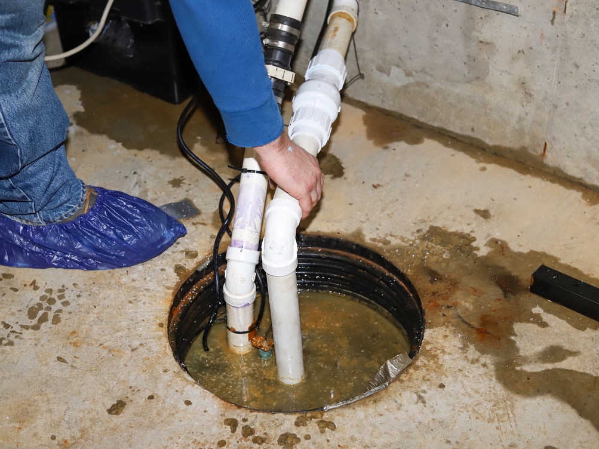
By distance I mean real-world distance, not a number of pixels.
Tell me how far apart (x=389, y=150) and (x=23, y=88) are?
1.13m

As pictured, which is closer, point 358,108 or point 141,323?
point 141,323

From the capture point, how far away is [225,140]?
2.12m

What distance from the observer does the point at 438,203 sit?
1.87 metres

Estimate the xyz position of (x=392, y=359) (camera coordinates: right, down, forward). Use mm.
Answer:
(230, 337, 1617)

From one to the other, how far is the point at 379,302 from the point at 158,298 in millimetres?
635

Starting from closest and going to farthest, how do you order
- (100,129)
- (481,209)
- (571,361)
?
(571,361)
(481,209)
(100,129)

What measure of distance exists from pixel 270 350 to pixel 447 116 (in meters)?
0.97

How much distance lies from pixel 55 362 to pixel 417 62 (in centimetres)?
141

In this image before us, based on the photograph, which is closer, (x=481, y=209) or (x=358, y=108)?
(x=481, y=209)

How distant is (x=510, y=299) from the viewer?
5.24 feet

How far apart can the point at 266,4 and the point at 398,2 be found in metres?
0.54

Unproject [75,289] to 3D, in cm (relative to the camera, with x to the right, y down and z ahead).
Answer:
(-57, 16, 161)

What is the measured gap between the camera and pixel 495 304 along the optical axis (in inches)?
62.4

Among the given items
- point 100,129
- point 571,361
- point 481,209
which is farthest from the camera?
point 100,129

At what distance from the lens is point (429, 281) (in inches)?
65.0

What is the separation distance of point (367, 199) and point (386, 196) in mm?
58

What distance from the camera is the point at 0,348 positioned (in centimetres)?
146

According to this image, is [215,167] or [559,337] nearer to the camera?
[559,337]

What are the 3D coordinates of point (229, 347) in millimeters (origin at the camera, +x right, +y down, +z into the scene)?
(-190, 331, 1730)

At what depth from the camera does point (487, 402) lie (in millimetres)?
1368

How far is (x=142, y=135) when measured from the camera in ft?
7.05

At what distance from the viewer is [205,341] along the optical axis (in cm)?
172
